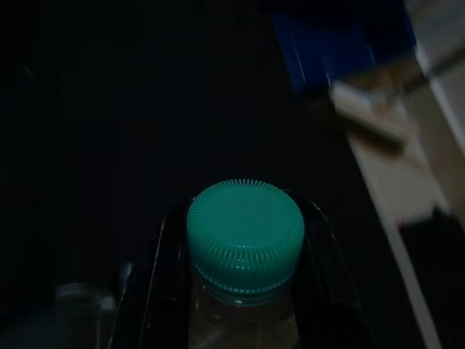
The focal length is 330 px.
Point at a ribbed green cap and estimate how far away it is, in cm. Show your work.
Pixel: (245, 226)
Edge pixels: (188, 239), (302, 239)
Size in the image = 302 − 188 = 114 px
Real size ≈ 2.5 cm
Depth = focal length × real size / size in the image = 330 × 2.5 / 114 = 7.2 cm
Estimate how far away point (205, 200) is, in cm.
7.9
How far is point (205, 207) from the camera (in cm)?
7.7
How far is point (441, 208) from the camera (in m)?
0.70
